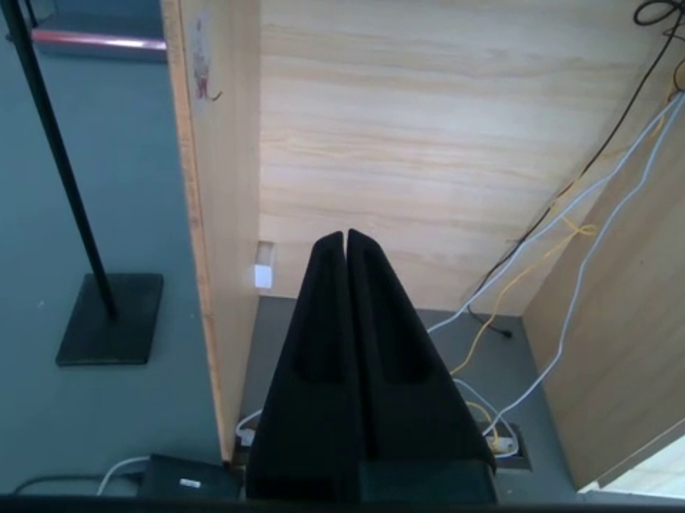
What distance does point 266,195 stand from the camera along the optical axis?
103.4 cm

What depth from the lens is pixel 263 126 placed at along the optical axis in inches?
36.37

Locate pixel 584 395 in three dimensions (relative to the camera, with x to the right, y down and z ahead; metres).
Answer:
(0.507, 0.296, 1.050)

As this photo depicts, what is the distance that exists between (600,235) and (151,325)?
1.028 metres

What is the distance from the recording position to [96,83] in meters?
1.815

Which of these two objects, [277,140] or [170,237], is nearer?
[277,140]

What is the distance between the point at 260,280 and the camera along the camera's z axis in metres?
1.097

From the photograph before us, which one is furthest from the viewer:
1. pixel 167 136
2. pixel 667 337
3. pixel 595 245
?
pixel 167 136

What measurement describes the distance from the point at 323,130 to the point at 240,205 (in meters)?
0.274

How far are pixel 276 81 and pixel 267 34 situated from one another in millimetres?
82

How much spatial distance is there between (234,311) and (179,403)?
0.397 m

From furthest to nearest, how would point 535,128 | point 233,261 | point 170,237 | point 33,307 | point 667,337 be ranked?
1. point 170,237
2. point 33,307
3. point 535,128
4. point 667,337
5. point 233,261

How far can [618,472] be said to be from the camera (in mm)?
943

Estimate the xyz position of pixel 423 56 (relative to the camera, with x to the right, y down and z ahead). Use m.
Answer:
(0.136, -0.344, 0.851)

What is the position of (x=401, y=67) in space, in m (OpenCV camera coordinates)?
(0.101, -0.330, 0.862)

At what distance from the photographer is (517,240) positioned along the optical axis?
114.9 cm

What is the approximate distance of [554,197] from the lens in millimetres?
1067

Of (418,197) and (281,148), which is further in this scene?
(418,197)

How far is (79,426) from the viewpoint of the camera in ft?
3.257

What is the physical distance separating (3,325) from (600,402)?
1355 mm

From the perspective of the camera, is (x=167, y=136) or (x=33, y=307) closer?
(x=33, y=307)

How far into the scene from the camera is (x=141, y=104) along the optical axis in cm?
177.1

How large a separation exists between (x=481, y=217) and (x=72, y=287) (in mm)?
1035
